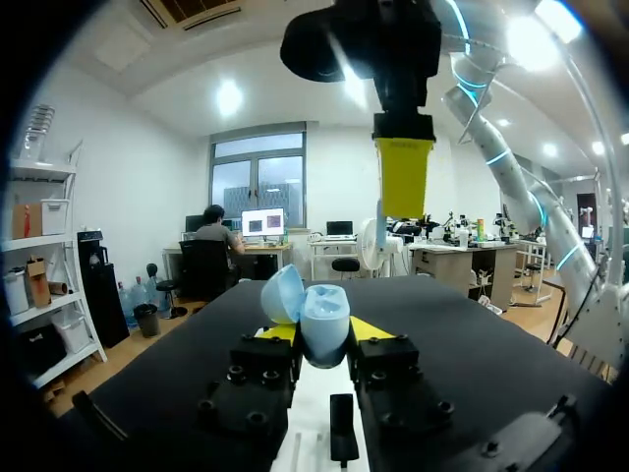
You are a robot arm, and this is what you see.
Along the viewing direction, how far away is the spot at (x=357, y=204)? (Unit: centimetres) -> around 280.7 centimetres
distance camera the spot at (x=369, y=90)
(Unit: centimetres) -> around 191.5 centimetres
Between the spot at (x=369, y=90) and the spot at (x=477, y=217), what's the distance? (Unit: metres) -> around 2.396 metres
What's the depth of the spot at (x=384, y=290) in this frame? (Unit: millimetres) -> around 568 millimetres
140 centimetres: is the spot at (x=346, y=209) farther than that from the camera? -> yes
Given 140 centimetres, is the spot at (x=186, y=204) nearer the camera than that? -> no
